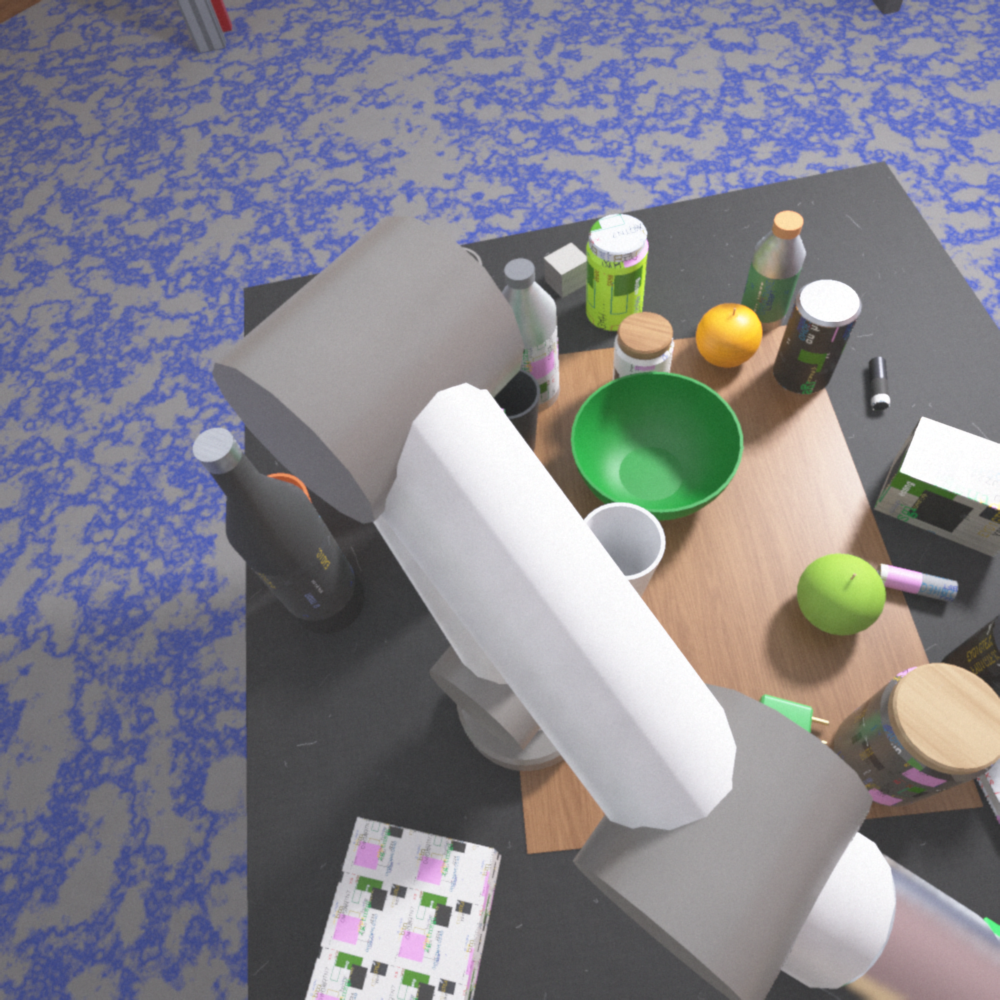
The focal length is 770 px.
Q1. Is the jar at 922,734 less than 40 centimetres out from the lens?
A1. No

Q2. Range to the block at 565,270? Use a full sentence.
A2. The estimated depth of the block at 565,270 from the camera is 97.6 centimetres.

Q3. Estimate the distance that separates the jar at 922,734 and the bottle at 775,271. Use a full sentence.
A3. A straight line from the jar at 922,734 to the bottle at 775,271 would be 52.7 centimetres long.

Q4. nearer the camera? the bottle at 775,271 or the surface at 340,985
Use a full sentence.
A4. Looking at the bottle at 775,271 and the surface at 340,985, what sits nearer the lens is the surface at 340,985.

